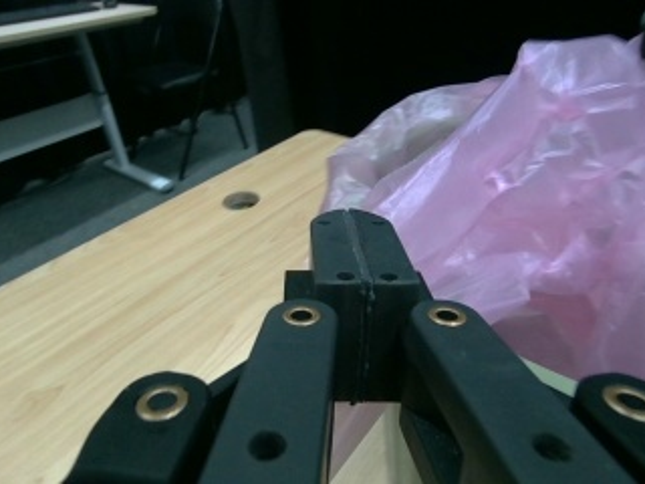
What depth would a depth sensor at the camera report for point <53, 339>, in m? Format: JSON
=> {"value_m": 0.393}
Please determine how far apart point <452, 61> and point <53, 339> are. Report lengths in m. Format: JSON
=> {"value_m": 1.176}
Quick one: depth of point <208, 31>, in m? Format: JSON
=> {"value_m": 2.086}
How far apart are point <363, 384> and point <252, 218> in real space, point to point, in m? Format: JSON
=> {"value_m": 0.472}
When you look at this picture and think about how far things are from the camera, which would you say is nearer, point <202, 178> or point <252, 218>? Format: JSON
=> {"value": "point <252, 218>"}
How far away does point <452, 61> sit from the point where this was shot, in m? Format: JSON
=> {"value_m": 1.213}
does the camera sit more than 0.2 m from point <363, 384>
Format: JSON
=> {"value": false}
